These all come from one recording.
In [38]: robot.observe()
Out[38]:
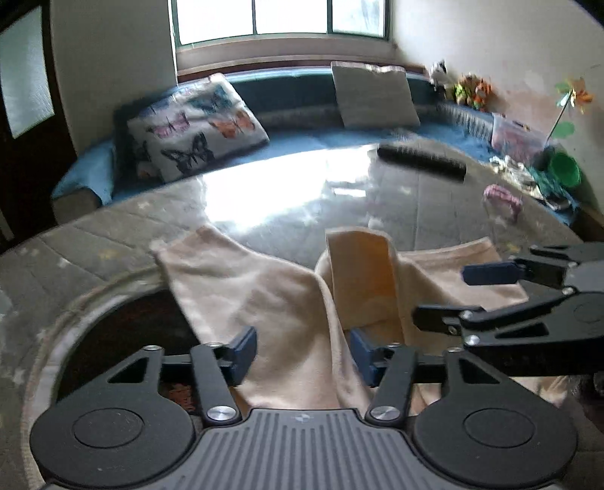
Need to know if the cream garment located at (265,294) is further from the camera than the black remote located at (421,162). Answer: no
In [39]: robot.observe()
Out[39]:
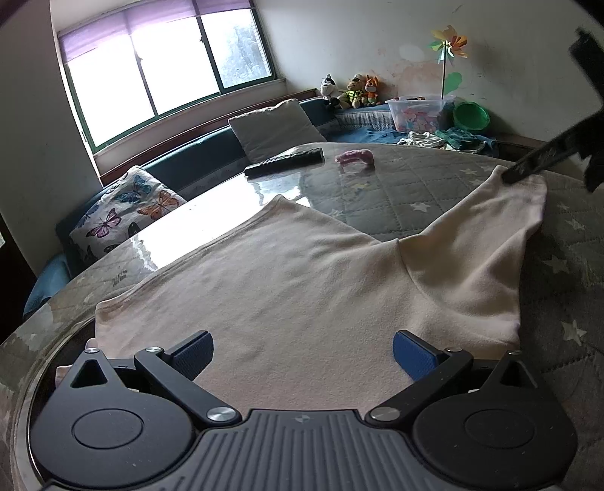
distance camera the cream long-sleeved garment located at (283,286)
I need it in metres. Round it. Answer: Depth: 0.23 m.
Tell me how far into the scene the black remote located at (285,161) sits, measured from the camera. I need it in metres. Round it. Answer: I'd say 0.54 m.
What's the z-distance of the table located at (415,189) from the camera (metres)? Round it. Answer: 0.32 m.
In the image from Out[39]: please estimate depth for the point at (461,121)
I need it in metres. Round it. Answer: It's roughly 1.39 m from the lens.
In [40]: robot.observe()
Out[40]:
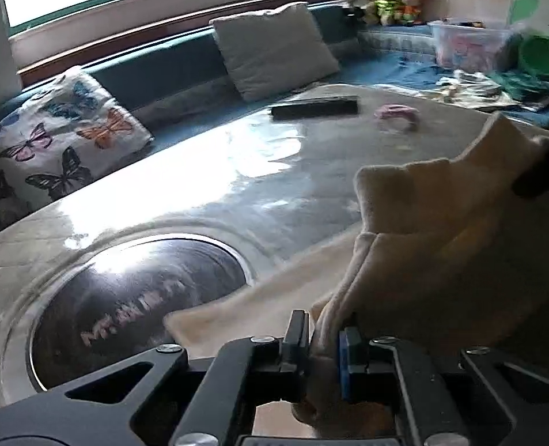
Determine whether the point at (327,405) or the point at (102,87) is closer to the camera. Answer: The point at (327,405) is in front.
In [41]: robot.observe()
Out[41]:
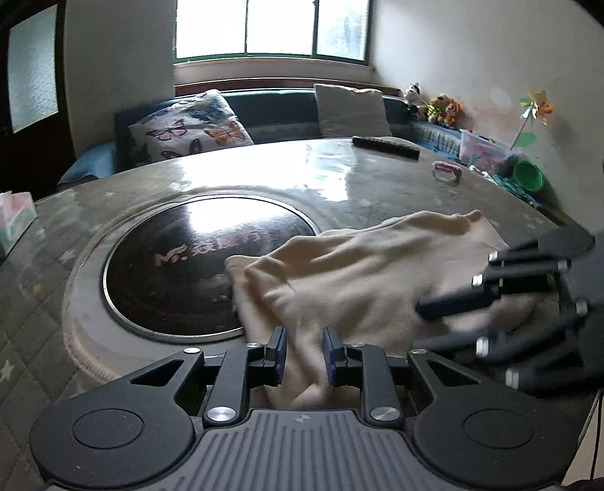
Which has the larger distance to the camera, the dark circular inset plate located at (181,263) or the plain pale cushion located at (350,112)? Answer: The plain pale cushion is more distant.
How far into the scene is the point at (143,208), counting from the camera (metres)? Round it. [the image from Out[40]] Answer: Depth: 0.55 m.
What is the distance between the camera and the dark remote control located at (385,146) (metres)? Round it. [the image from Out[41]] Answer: 0.60 m.
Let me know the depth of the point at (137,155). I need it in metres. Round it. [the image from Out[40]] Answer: It's about 1.63 m away.
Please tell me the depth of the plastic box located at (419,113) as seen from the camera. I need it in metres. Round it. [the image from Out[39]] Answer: Approximately 1.50 m.
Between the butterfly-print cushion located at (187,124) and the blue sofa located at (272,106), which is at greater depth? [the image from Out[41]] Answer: The blue sofa is farther.
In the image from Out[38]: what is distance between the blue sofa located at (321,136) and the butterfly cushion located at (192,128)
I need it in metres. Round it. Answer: Somewhere around 0.72 m.
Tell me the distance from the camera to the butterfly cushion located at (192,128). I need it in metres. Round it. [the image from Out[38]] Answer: Around 1.16 m.
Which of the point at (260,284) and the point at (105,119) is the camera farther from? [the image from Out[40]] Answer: The point at (105,119) is further.
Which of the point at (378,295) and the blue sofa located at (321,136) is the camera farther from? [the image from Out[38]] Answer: The blue sofa located at (321,136), I'd say.
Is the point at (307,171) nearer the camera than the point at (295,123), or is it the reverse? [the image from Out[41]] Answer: The point at (307,171) is the nearer one.
